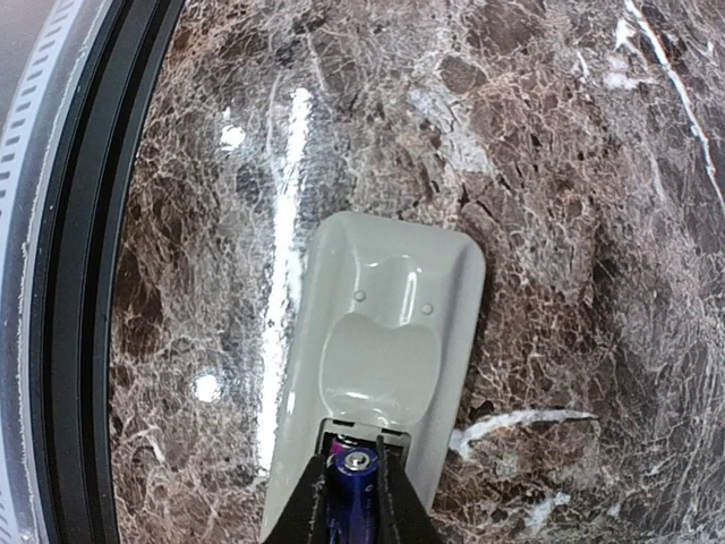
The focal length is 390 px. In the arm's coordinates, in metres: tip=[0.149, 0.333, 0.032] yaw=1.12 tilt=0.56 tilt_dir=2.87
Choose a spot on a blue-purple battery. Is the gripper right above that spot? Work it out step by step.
Blue-purple battery: at (354, 467)
Going straight down, the gripper lands at: (353, 469)
Offset right in the picture ≈ 0.001 m
Offset up in the picture ≈ 0.005 m
Picture right, in the arm's axes = (cos(yaw), sin(yaw)) = (cos(1.12), sin(1.12)) = (0.436, 0.900)
Picture up, in the arm's axes = (-sin(yaw), cos(yaw)) = (-0.900, 0.436)
Move = offset right · picture right + offset up · picture up = 0.001 · (0.436, 0.900) + 0.005 · (-0.900, 0.436) = (-0.004, 0.003) m
Goal = tip + move = (0.149, 0.333) + (-0.004, 0.003) = (0.145, 0.336) m
Distance to move = √((-0.004)² + 0.003²) = 0.005 m
Lined up (within 0.02 m)? 0.005 < 0.02, so yes
